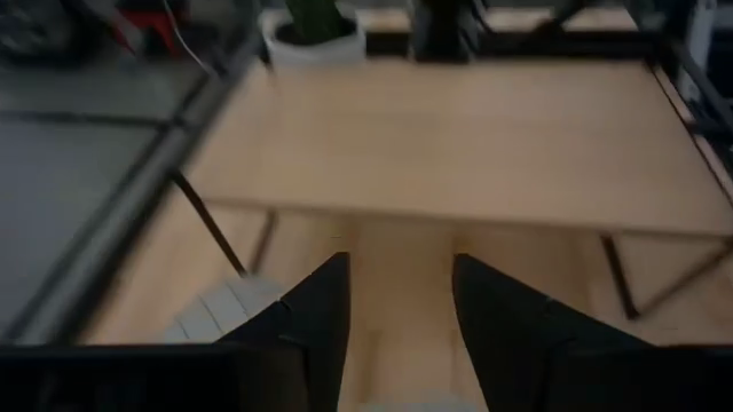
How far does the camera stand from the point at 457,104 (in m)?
0.369

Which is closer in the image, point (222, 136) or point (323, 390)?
point (323, 390)

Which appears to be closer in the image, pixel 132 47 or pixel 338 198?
pixel 338 198

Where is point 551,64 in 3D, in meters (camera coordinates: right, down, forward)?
(0.200, -0.159, 0.403)

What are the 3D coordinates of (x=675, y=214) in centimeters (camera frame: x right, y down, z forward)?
(22.2, 0.4, 26.6)

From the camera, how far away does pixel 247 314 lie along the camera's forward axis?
0.333m

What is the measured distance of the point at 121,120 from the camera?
7.156 ft

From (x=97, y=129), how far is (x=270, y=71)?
2279 mm

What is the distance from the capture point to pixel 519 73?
0.396 m

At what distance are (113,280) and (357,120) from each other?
0.353 metres

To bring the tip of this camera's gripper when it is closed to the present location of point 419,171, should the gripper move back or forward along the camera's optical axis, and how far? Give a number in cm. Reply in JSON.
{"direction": "forward", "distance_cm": 20.5}

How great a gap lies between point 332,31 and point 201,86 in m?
2.204

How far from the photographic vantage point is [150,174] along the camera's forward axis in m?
1.872

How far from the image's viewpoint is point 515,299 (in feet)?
0.245

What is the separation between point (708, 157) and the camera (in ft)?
0.971

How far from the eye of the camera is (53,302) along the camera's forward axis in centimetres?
144.7

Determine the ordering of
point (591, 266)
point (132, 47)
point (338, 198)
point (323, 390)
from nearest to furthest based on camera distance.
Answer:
point (323, 390)
point (338, 198)
point (591, 266)
point (132, 47)

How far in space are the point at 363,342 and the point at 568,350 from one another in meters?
0.344

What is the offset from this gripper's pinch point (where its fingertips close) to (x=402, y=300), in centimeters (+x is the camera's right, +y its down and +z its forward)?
(2.7, 8.0, 29.4)

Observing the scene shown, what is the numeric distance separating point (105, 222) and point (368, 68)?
1.761 meters

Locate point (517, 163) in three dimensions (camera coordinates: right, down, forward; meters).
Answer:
(0.125, -0.039, 0.312)

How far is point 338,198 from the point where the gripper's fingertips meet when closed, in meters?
0.197

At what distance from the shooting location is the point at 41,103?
7.744 feet

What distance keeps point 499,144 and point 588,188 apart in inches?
3.13

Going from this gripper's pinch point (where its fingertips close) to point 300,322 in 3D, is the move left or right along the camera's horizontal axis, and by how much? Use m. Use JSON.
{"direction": "left", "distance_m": 0.022}

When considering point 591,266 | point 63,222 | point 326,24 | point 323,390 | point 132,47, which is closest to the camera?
point 323,390

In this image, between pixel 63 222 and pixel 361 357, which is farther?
pixel 63 222
